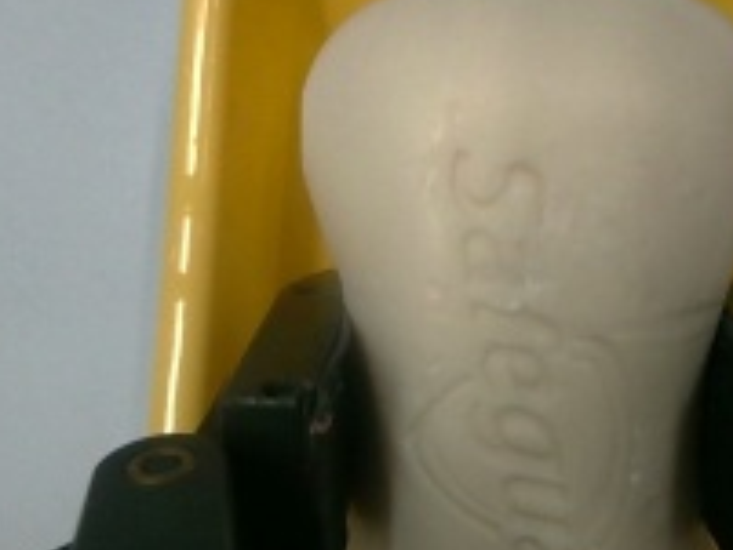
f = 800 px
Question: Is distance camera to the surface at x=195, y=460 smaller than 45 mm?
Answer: no

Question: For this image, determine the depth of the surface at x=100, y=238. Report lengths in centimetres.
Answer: 13.6 cm

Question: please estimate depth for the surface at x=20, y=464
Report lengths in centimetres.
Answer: 13.3 cm

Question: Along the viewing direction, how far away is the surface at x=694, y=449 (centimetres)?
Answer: 7.6 cm

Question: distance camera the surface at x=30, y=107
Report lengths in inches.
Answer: 5.5 in

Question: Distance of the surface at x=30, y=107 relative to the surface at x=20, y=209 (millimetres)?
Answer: 17 mm

